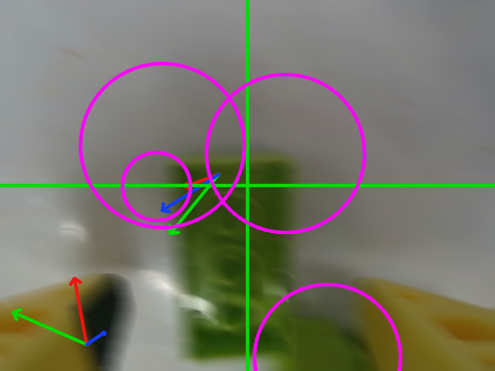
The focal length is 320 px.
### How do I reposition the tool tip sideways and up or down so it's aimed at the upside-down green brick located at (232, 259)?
left: 0.2 cm, up: 0.9 cm

